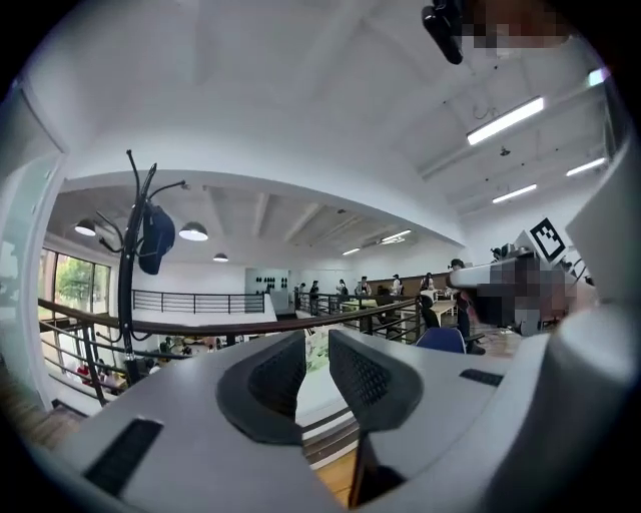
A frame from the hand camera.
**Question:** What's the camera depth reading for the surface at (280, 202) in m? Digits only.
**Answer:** 4.00

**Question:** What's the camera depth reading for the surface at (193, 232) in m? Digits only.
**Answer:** 2.07

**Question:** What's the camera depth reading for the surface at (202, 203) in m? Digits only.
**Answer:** 3.31

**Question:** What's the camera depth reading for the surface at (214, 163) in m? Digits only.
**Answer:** 0.97

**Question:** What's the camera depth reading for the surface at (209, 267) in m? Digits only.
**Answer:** 4.89

